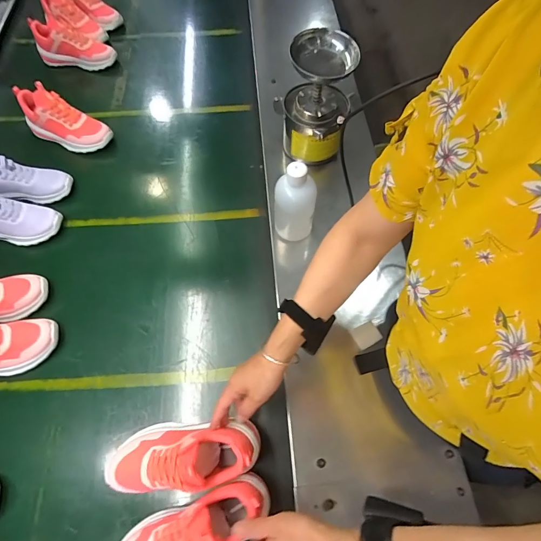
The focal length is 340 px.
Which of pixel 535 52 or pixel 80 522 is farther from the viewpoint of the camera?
pixel 80 522

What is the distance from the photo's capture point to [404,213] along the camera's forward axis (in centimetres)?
35.9

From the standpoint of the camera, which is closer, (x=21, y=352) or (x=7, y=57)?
(x=21, y=352)

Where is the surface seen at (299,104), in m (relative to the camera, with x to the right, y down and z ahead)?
(0.062, -0.350, 0.724)

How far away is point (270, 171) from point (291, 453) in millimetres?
646

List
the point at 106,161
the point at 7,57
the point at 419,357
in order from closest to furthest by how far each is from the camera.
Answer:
the point at 419,357
the point at 106,161
the point at 7,57

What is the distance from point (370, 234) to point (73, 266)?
60.5 cm

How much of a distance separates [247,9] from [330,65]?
98.0 centimetres

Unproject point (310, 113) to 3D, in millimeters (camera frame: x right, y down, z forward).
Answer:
(87, -338, 739)

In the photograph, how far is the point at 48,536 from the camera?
526mm

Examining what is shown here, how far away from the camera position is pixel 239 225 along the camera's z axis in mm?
772

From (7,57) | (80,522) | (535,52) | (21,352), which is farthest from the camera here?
(7,57)

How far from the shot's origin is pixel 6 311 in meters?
0.648

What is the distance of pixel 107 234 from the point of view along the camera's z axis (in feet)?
2.501

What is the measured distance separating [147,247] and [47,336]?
254mm

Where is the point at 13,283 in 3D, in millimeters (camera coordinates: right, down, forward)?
(-502, 26, 669)

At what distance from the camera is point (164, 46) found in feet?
3.636

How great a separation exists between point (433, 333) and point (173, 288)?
521 mm

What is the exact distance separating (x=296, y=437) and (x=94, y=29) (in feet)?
4.392

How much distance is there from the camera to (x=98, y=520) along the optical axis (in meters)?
0.543

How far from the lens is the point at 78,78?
1059mm

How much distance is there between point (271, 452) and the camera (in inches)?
22.23

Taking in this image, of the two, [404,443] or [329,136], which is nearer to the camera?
[404,443]
